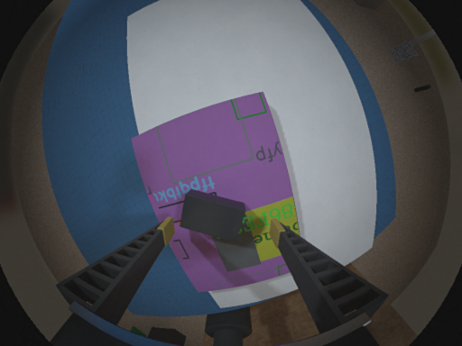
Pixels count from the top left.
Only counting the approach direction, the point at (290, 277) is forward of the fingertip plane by 1.1 in.
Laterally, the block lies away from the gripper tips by 0.3 in to the left.
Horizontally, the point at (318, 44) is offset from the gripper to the right.
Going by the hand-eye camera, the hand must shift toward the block up.
